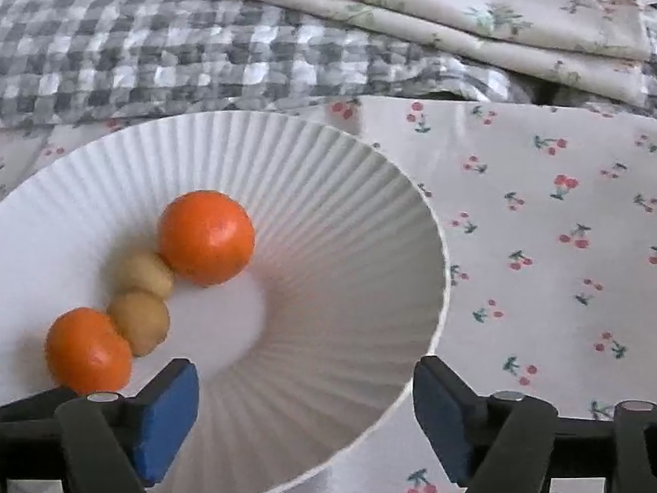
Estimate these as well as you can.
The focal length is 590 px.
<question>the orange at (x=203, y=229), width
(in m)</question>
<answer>0.040 m</answer>
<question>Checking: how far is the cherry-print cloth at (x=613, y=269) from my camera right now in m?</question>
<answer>0.238 m</answer>
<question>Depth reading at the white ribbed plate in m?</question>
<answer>0.225 m</answer>
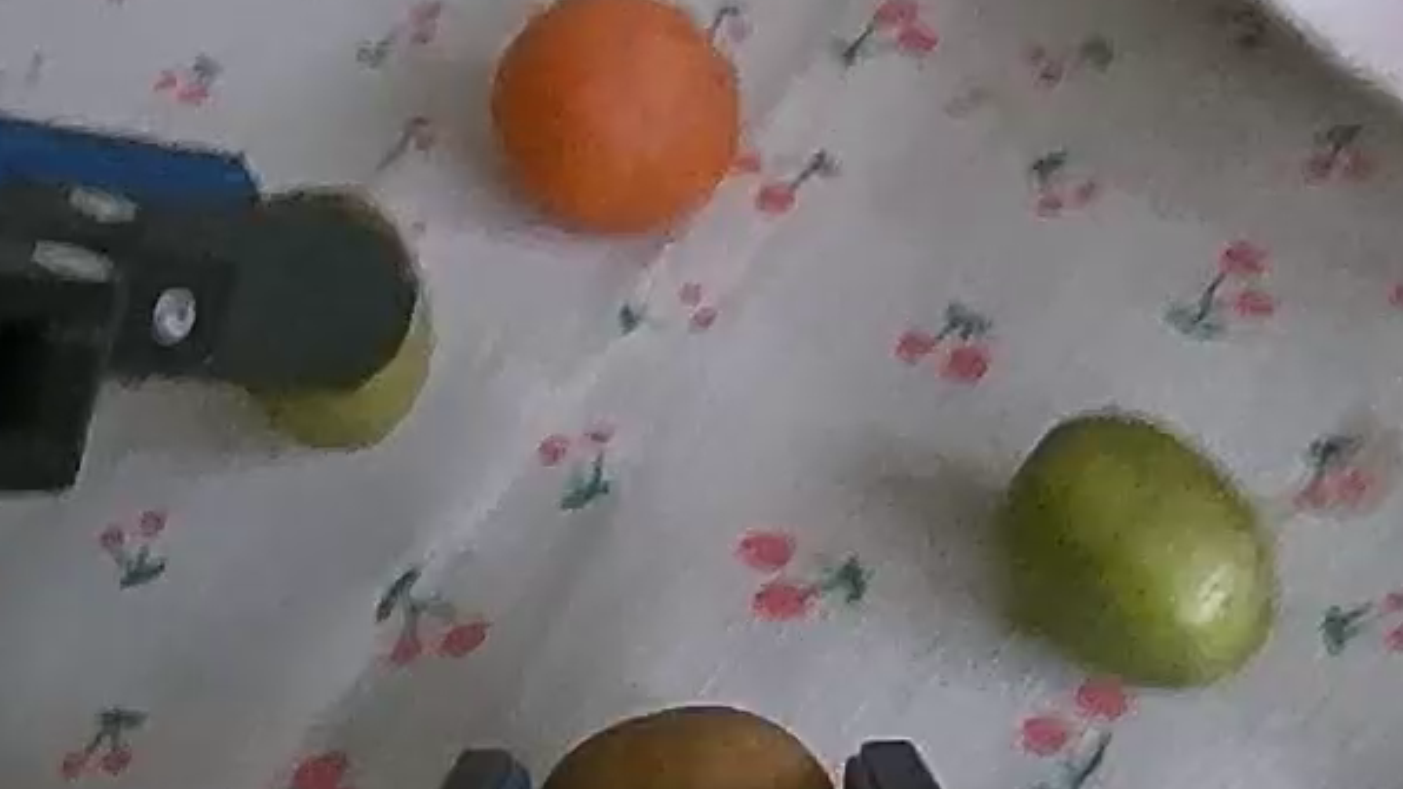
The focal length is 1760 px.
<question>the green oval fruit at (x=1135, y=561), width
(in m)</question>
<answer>0.035 m</answer>
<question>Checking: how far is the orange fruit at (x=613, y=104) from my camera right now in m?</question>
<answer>0.251 m</answer>
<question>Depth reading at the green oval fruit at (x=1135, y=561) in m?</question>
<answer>0.192 m</answer>
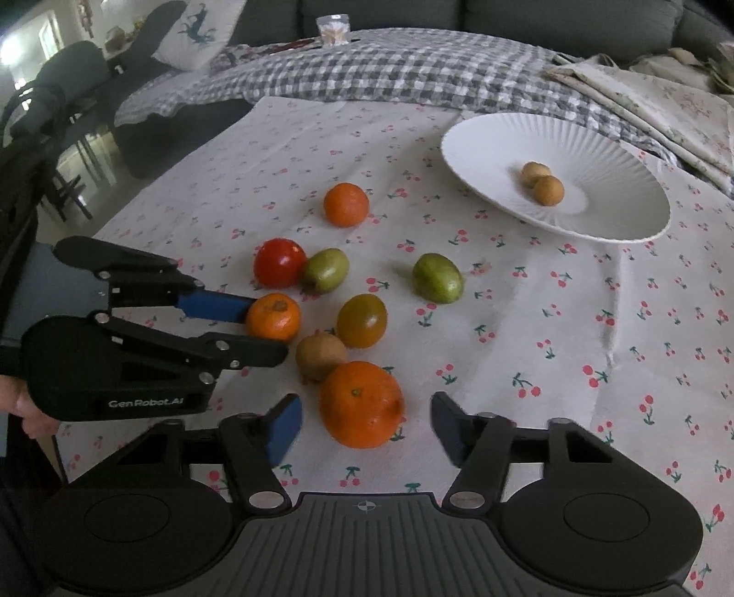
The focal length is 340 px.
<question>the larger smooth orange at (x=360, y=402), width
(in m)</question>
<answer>0.040 m</answer>
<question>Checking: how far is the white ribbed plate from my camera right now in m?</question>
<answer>0.239 m</answer>
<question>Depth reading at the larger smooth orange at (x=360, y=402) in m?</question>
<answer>0.150 m</answer>
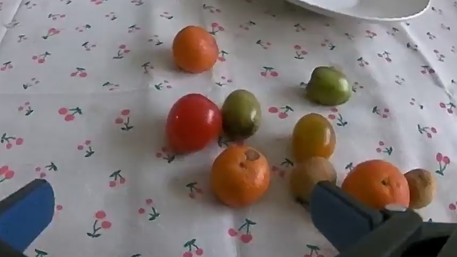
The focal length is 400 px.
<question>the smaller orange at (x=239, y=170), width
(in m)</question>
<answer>0.034 m</answer>
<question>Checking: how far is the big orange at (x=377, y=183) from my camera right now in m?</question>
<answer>0.195 m</answer>
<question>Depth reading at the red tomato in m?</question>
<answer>0.238 m</answer>
